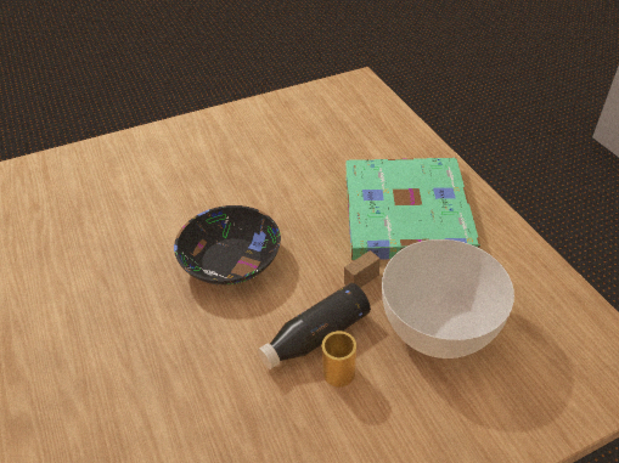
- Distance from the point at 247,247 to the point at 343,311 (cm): 21.4
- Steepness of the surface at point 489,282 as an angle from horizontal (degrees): 73
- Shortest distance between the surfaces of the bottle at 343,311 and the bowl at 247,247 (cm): 8.9
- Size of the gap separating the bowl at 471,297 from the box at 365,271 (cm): 4.4
